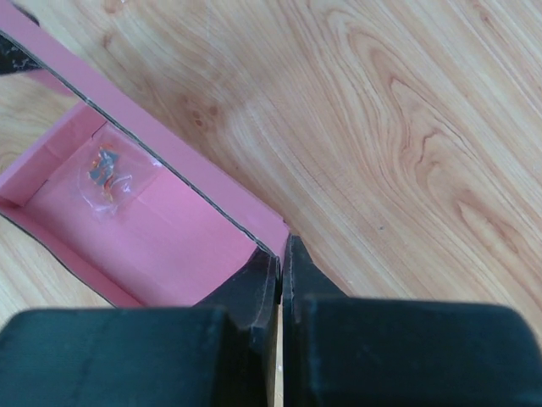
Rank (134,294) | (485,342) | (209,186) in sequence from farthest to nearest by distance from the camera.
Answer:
1. (134,294)
2. (209,186)
3. (485,342)

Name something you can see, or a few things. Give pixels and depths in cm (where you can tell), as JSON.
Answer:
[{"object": "small clear packet", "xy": [105, 170]}, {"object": "box", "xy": [153, 230], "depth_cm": 21.3}]

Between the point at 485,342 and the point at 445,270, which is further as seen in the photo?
the point at 445,270

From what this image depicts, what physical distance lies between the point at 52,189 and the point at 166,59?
0.102m

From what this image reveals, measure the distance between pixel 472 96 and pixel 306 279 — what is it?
7.24 inches

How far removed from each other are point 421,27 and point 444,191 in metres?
0.100

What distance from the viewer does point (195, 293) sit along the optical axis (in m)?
0.212

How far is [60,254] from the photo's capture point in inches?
8.20

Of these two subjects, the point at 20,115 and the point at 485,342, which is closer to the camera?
the point at 485,342

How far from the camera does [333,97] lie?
0.217m

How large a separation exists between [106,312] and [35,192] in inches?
8.66

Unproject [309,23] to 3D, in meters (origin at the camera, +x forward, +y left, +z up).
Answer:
(0.217, -0.023, 0.109)

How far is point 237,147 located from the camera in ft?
0.718

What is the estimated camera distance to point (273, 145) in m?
0.218

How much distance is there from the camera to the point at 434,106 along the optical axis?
21.5 centimetres

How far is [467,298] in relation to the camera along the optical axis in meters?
0.215

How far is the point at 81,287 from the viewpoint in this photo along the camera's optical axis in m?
0.221

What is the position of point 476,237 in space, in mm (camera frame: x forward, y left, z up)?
(215, -124, -21)
